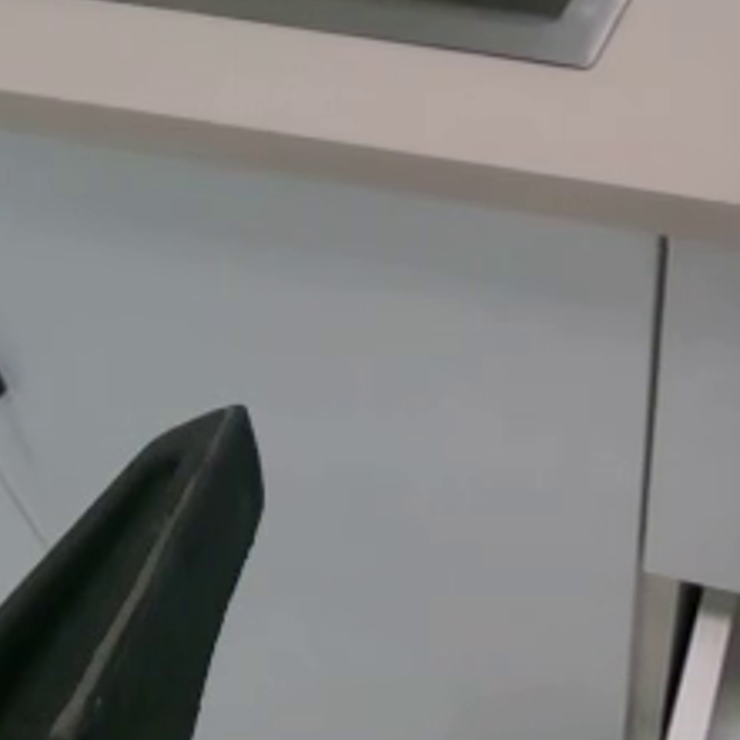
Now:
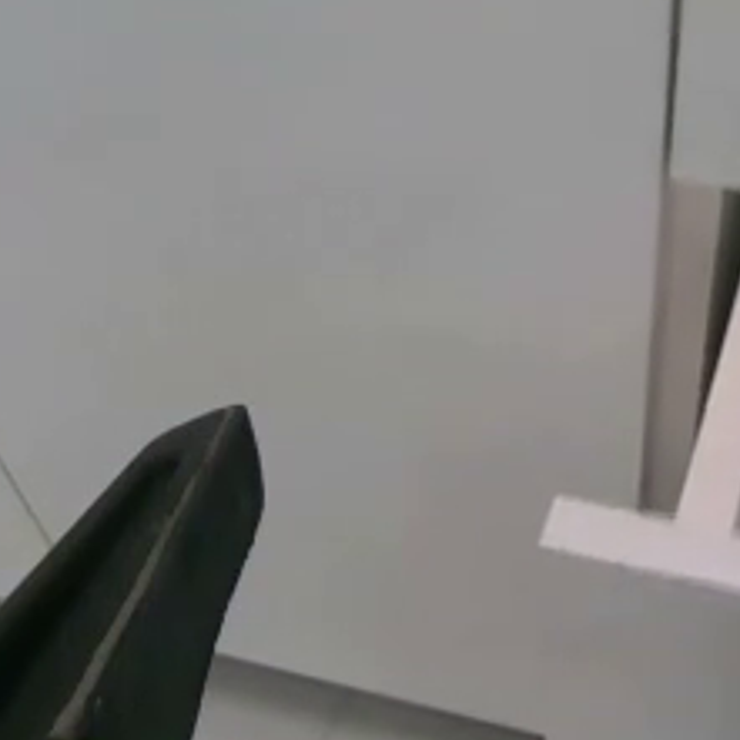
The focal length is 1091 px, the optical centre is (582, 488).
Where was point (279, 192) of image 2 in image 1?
[364, 552]
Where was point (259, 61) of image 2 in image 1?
[357, 491]
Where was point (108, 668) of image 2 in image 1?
on the gripper
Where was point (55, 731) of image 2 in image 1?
on the gripper
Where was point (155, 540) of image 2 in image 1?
on the gripper
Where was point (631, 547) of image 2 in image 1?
out of view
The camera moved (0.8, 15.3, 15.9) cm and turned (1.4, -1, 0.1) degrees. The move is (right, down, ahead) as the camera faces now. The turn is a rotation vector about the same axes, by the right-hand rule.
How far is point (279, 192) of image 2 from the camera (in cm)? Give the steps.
Same point in image 1: (364, 552)
Lens distortion: small
Corrected for the turn = (364, 552) rotated by (-1.4, 1, -0.1) degrees = (384, 579)
Parallax in y = 579 - 192 = 387 px
Pixels from centre = 579 - 488 = 91 px
Depth = (focal length × move down - pixels from centre × move ahead) / parallax = (1091 × 15.3 - 91 × 15.9) / 387 = (16692.3 - 1446.9) / 387 = 15245.4 / 387 = 39.4 cm
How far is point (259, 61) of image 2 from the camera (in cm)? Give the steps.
Same point in image 1: (357, 491)
Lens distortion: small
Corrected for the turn = (357, 491) rotated by (-1.4, 1, -0.1) degrees = (377, 518)
Parallax in y = 518 - 61 = 457 px
Pixels from centre = 518 - 488 = 30 px
Depth = (focal length × move down - pixels from centre × move ahead) / parallax = (1091 × 15.3 - 30 × 15.9) / 457 = (16692.3 - 477) / 457 = 16215.3 / 457 = 35.5 cm
